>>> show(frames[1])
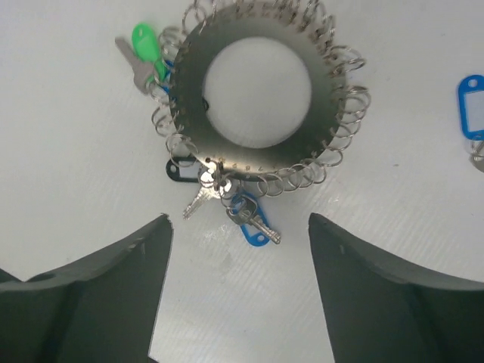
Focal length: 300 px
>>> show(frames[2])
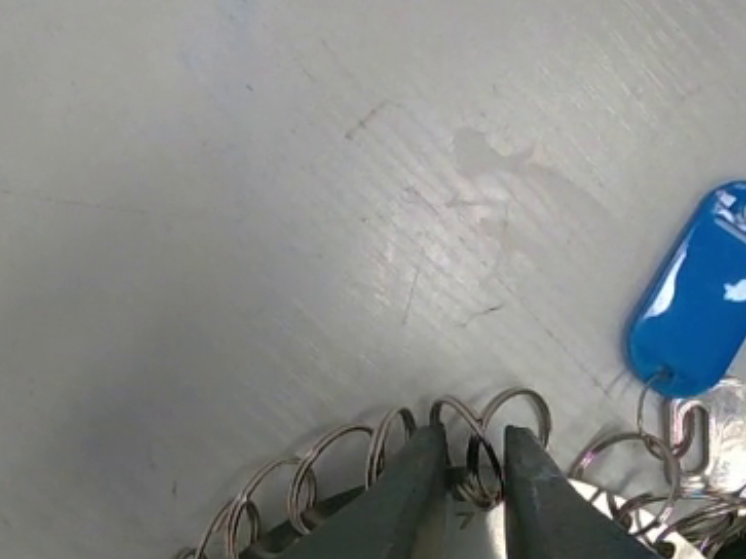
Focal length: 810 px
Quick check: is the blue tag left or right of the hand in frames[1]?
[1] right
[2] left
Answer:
1
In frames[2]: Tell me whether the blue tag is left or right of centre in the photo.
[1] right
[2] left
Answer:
1
